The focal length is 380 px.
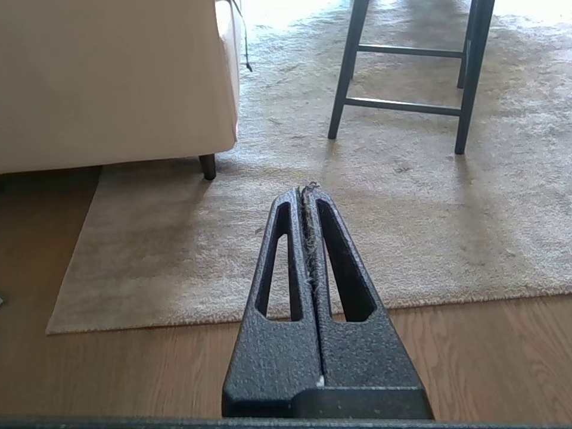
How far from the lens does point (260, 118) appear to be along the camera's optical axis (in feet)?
4.22

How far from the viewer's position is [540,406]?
2.279 ft

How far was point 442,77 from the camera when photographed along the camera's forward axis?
1405mm

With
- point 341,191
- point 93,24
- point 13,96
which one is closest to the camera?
point 93,24

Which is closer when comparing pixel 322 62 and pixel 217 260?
pixel 217 260

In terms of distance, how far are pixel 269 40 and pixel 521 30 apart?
103.2cm

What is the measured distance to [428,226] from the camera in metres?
0.96

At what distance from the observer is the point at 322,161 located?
1135 millimetres

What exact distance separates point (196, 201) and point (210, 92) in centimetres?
32.4

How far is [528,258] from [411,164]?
0.38 meters

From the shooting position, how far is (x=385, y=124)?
1.24 metres

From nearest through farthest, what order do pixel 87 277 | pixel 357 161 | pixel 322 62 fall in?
pixel 87 277
pixel 357 161
pixel 322 62

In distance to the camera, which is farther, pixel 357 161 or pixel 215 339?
pixel 357 161

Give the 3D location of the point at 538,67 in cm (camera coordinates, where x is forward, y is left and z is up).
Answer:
(141.6, -90.6, 53.0)

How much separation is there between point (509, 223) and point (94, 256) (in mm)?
1027

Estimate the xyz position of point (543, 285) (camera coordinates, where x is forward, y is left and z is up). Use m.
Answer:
(0.847, -0.553, -0.153)

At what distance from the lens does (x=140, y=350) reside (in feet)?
2.58

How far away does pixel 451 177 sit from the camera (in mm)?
1066

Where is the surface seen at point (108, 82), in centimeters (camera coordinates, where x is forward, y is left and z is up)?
(79.6, 37.6, 27.9)

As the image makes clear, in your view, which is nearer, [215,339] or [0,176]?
[215,339]

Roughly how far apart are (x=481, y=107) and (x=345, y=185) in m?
0.58

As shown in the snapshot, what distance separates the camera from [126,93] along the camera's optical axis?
2.676 ft

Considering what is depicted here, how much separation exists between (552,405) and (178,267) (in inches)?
31.09
